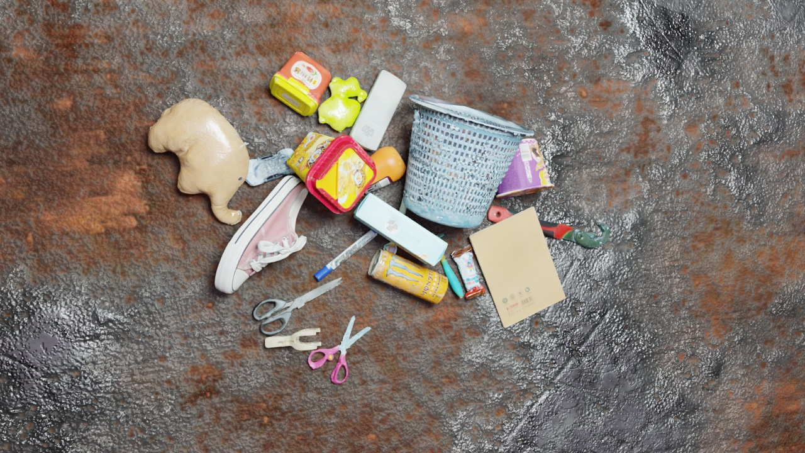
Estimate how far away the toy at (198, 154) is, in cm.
99.9
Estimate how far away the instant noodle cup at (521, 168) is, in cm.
111.7
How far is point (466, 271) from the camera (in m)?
1.125
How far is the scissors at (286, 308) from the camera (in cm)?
107.6
